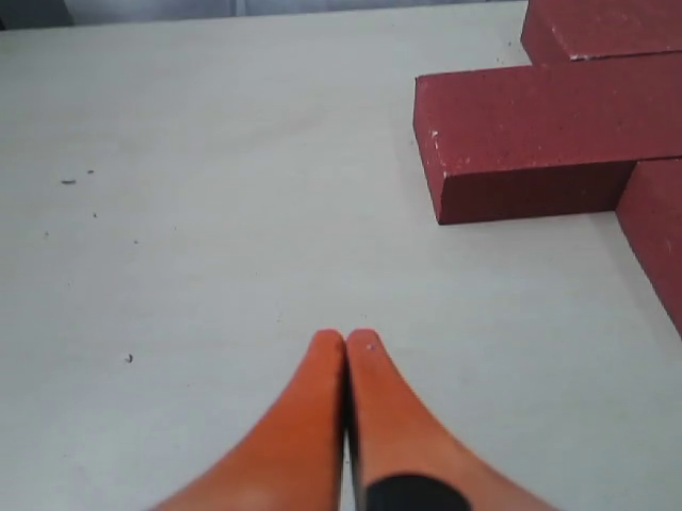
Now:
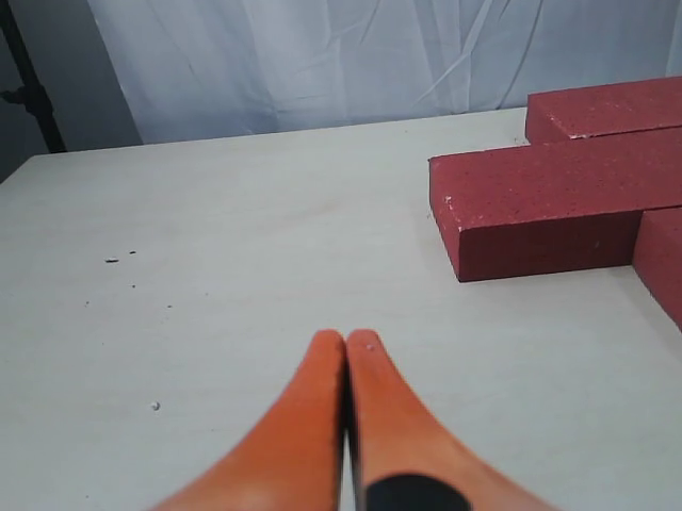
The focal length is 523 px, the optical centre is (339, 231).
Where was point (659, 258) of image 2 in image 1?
[645, 212]
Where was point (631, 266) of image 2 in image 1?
[613, 213]
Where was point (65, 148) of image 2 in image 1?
[3, 24]
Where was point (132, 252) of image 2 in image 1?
[90, 172]
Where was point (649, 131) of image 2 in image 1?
[655, 55]
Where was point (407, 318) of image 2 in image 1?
[384, 265]
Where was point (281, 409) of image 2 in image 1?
on the gripper
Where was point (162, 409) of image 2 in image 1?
[134, 362]
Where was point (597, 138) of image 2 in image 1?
[599, 61]
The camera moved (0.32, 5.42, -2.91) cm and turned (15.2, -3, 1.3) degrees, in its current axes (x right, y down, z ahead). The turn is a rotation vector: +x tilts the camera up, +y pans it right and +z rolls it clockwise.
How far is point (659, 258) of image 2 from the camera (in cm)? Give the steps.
In image 1: (645, 212)
Lens distortion: small
Without the rotation = (645, 212) rotated by (-15.2, 3, -1.3) degrees = (692, 347)
Disparity in y = 347 - 258 = 89 px
Pixels from centre = 347 - 231 = 116 px
Depth = (focal length * move down - pixels from centre * move ahead) / disparity = (523 * 5.42 - 116 * (-2.91)) / 89 = (2834.66 - (-337.56)) / 89 = 3172.22 / 89 = 35.6 cm
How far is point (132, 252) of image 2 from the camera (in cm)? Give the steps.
In image 1: (90, 172)
Lens distortion: small
Without the rotation = (90, 172) rotated by (-15.2, 3, -1.3) degrees = (122, 317)
Disparity in y = 317 - 252 = 65 px
Pixels from centre = 317 - 231 = 86 px
Depth = (focal length * move down - pixels from centre * move ahead) / disparity = (523 * 5.42 - 86 * (-2.91)) / 65 = (2834.66 - (-250.26)) / 65 = 3084.92 / 65 = 47.5 cm
